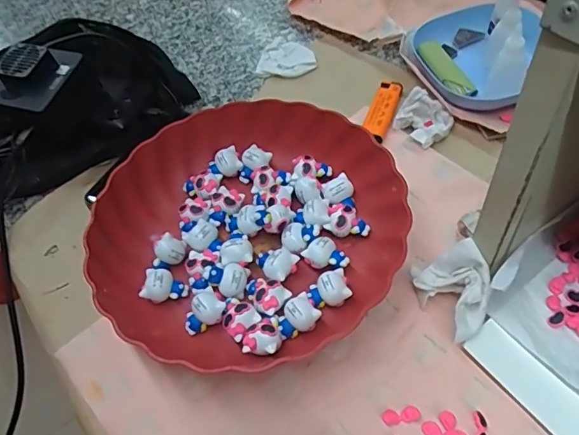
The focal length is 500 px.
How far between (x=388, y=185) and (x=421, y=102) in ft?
0.386

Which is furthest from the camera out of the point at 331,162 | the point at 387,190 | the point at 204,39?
the point at 204,39

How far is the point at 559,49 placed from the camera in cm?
21.3

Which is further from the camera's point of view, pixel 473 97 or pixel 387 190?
pixel 473 97

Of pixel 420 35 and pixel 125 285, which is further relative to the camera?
pixel 420 35

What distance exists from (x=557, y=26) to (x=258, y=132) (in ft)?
0.953

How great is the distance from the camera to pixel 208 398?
354 mm

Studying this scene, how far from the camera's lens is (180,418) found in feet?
1.139

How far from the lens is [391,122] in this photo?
0.480 meters

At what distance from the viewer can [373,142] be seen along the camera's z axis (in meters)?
0.415

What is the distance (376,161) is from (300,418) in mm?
209

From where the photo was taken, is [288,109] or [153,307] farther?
[288,109]

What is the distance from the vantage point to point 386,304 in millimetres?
372

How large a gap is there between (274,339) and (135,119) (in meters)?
0.284

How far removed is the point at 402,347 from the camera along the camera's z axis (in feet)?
1.167

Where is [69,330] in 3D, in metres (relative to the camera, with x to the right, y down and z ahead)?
(-0.178, 0.091, 0.402)

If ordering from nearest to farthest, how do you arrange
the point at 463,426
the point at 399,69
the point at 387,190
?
1. the point at 463,426
2. the point at 387,190
3. the point at 399,69

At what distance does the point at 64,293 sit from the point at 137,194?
104mm

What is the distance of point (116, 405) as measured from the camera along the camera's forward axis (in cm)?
36.0

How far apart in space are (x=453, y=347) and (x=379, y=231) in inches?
4.14

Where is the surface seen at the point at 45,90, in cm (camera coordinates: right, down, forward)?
(-23.7, -12.4, 48.3)

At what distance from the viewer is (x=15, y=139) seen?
20.05 inches

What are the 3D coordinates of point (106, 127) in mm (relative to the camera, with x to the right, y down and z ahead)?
(-183, -90, 499)
